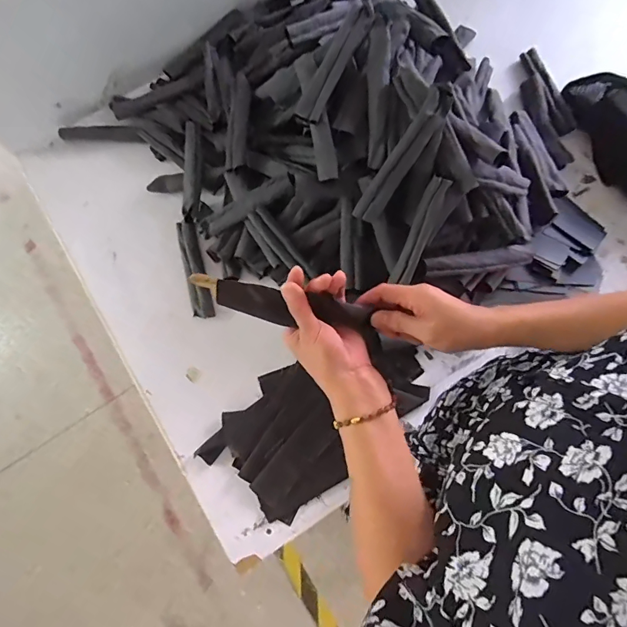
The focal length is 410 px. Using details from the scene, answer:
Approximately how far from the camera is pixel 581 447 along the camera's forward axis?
255 mm

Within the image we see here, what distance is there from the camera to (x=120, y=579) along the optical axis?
51.48 inches

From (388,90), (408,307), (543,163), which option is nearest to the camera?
(408,307)

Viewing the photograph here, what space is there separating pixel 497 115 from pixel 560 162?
0.145 m

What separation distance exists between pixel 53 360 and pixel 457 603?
1.713 metres

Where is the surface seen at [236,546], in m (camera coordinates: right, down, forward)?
(-0.120, 0.361, 0.635)

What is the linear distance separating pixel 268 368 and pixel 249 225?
0.784ft

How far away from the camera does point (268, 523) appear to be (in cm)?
64.2

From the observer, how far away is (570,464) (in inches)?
9.83

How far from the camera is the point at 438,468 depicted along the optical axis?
0.421 metres

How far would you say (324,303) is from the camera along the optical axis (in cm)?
43.2

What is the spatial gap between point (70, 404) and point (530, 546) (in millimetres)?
1738

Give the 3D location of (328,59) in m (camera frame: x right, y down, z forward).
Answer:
(0.021, -0.381, 0.607)

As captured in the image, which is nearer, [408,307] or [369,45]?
[408,307]

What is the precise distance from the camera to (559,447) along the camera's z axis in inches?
10.40

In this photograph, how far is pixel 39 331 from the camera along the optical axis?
1.533 meters

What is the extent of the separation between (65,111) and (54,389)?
3.826 ft

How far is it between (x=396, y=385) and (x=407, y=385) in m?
0.019

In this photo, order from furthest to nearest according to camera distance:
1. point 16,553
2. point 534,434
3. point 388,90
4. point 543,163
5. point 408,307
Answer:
point 16,553 > point 543,163 > point 388,90 > point 408,307 > point 534,434

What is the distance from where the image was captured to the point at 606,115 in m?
0.771

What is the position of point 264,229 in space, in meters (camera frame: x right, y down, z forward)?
(-0.079, -0.136, 0.655)

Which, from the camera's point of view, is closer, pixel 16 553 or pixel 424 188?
pixel 424 188

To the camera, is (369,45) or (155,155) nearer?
(369,45)
